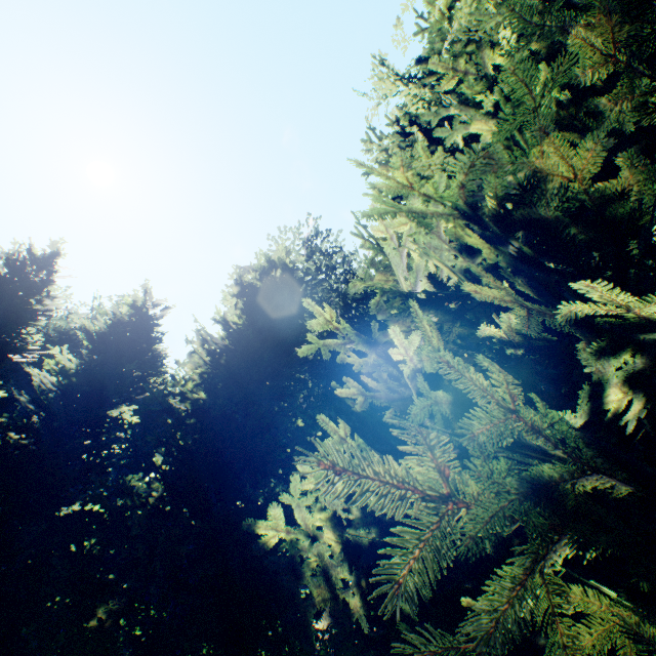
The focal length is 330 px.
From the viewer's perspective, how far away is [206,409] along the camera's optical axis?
1013 cm

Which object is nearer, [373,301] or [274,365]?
[373,301]

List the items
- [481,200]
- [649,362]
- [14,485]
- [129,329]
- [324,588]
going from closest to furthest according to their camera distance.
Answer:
[649,362]
[324,588]
[481,200]
[14,485]
[129,329]

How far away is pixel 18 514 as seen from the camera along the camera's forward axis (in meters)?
9.14

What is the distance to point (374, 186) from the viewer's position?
10.9ft

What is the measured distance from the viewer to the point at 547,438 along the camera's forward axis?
1.98 meters

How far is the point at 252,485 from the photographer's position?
414 inches

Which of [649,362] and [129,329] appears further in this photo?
[129,329]

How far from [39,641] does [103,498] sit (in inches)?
227

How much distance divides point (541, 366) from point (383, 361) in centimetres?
316

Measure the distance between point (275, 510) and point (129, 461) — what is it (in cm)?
4032

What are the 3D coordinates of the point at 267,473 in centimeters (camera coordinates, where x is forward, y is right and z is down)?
(1012, -188, 447)

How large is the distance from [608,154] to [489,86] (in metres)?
2.85

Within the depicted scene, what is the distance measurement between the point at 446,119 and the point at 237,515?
1296 centimetres

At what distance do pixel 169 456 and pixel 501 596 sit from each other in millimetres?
10312

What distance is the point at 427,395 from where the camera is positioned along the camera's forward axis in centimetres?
322

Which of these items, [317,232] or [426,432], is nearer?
[426,432]

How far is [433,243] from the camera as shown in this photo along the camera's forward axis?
4.13 metres

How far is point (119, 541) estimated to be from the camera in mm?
7227

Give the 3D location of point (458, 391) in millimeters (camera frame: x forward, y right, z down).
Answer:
(4051, 1614, 779)

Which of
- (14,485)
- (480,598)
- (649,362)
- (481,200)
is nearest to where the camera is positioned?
(480,598)

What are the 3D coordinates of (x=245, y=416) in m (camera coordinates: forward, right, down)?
(10.74, -2.70, 2.90)

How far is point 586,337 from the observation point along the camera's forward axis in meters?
2.79
